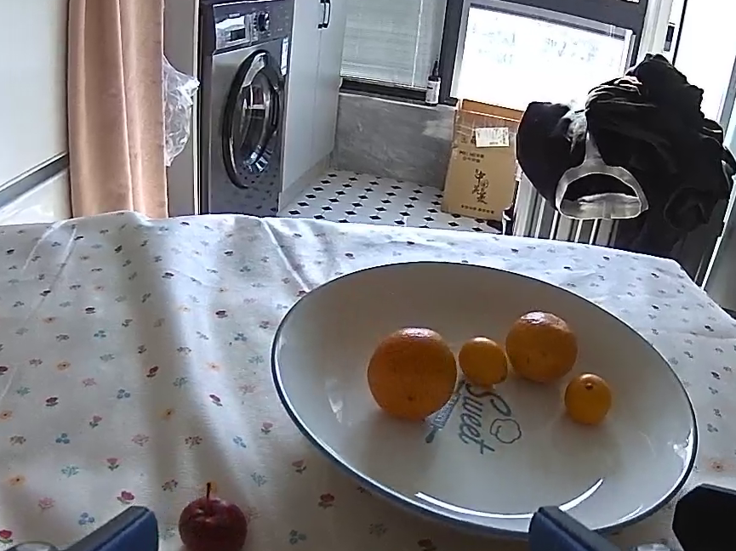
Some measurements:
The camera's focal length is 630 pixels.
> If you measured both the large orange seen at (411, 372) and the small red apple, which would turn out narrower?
small red apple
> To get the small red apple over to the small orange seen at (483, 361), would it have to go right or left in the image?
right
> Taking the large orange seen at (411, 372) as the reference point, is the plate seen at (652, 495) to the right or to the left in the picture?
right
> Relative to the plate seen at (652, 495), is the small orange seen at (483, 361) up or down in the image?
up
